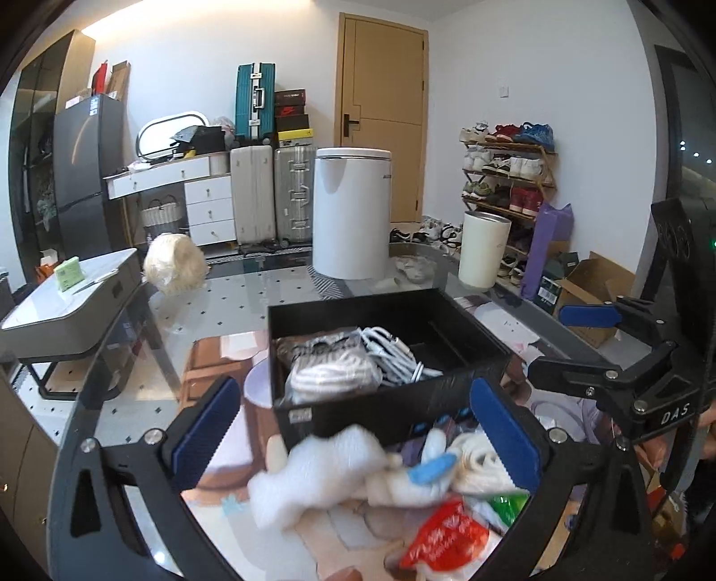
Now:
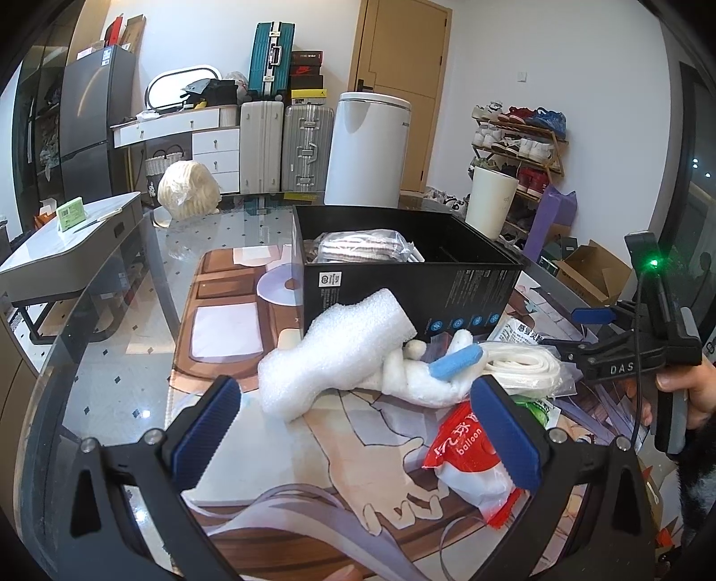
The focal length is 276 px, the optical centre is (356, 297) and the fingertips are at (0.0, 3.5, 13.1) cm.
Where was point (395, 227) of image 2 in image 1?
[376, 320]
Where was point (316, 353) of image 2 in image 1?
[298, 482]
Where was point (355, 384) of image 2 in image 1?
[337, 502]
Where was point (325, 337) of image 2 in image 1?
[304, 468]
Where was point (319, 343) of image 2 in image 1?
[299, 473]
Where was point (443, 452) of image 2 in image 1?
[416, 558]
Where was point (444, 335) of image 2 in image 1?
[427, 435]
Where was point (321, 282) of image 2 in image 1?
[292, 419]
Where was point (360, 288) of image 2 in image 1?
[334, 416]
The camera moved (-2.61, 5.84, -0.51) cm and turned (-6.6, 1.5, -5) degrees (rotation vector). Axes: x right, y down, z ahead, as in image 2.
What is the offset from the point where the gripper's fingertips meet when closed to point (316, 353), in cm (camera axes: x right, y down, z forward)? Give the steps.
Match in image 1: (298, 482)
Lens distortion: too large to triangulate
Estimated depth ≈ 13.9 cm
Right of the camera = (x - centre x) × depth / focal length = (316 - 356) × 13.9 / 276 = -2.0 cm
Down from the camera = (y - centre y) × depth / focal length = (353 - 297) × 13.9 / 276 = 2.8 cm
From the fingertips = (right, down, depth) - fingertips = (-2.0, 2.8, 13.9) - (0.0, 3.5, 13.1) = (-2.0, -0.7, 0.8) cm
Would the fingertips close on that exact spot? maybe
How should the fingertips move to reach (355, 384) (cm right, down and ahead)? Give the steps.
Match in image 1: (337, 502)
Lens distortion: too large to triangulate
Estimated depth ≈ 14.3 cm
Right of the camera ≈ -0.1 cm
Down from the camera ≈ 4.7 cm
From the fingertips = (right, down, depth) - fingertips = (-0.1, 4.7, 14.3) - (0.0, 3.5, 13.1) = (-0.1, 1.2, 1.2) cm
Would the fingertips close on that exact spot? maybe
